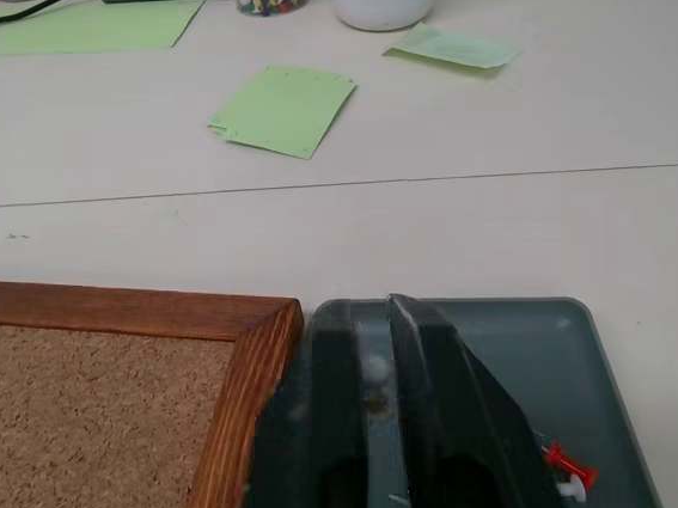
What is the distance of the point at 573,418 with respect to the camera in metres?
0.147

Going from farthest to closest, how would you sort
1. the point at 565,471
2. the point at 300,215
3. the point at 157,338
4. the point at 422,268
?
the point at 300,215 > the point at 422,268 > the point at 157,338 > the point at 565,471

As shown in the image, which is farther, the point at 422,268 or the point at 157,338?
the point at 422,268

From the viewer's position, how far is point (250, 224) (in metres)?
0.224

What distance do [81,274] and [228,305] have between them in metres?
0.078

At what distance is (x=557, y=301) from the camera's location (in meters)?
0.177

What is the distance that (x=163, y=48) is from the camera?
1.210 feet

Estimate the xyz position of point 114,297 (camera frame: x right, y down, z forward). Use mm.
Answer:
(-88, 17, 182)

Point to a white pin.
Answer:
[569,491]

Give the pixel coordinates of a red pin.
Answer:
(567, 460)

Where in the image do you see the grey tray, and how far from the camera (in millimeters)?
[535,337], 167 millimeters

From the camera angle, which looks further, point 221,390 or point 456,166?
point 456,166

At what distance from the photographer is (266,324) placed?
168 millimetres

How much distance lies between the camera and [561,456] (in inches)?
5.37

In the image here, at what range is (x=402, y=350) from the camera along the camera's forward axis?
3.16 inches

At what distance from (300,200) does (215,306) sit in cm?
8.1

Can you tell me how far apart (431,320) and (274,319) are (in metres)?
0.098

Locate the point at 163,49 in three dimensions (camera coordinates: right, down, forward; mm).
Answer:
(-137, -160, 367)

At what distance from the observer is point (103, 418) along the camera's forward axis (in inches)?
5.82

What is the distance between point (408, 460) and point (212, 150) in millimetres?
234
